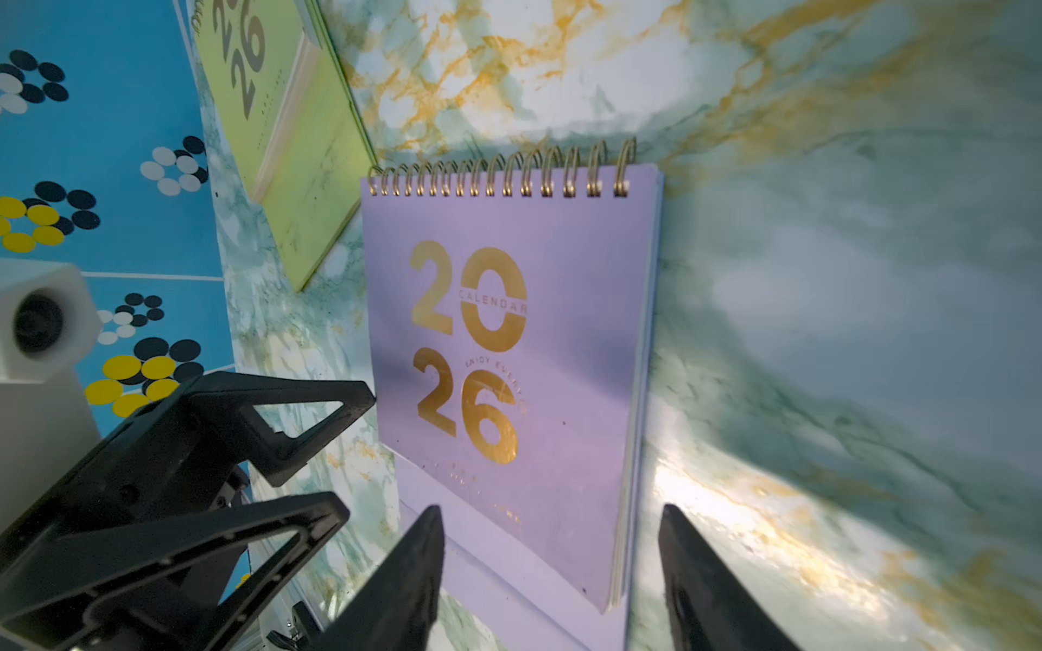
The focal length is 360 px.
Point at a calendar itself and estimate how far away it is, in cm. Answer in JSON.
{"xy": [512, 249], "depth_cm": 12.9}
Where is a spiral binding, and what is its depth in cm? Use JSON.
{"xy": [529, 161], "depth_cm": 12.6}
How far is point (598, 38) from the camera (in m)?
0.11
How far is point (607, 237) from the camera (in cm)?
10.8
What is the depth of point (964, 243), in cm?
7.4
